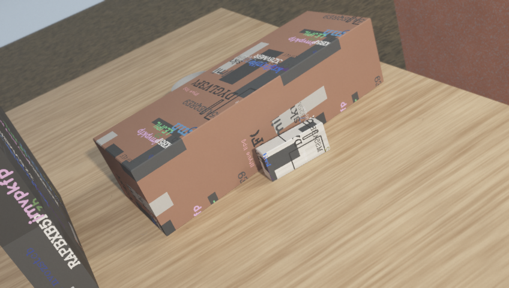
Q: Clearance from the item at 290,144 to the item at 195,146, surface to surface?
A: ~9 mm
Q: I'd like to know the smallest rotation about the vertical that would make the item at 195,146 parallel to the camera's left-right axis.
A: ~36°
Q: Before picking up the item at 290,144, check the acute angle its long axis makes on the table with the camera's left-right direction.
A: ~25°
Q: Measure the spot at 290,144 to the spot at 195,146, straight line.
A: ~74 mm
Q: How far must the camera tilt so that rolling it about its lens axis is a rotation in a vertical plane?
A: ~31°
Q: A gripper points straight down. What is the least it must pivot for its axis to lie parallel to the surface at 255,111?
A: ~0°
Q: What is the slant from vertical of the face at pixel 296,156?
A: ~0°
